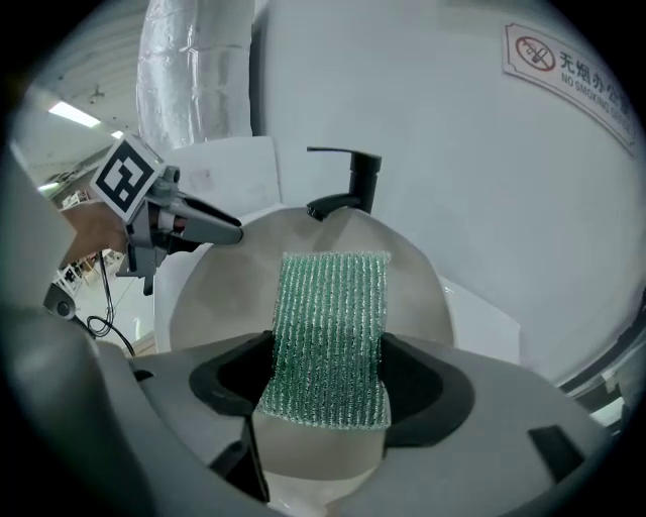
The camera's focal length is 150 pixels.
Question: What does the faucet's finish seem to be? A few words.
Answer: Black-coated metal

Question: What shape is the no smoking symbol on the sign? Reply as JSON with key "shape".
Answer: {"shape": "circle"}

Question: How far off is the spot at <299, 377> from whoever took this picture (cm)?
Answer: 7.4 centimetres

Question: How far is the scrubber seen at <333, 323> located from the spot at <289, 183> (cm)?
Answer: 50.4 centimetres

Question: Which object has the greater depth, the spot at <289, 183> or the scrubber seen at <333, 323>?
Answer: The spot at <289, 183>

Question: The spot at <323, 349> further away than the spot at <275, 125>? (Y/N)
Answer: N

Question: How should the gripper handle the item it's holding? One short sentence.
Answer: Grip it firmly by its sides so the soft pad doesn't slip out.

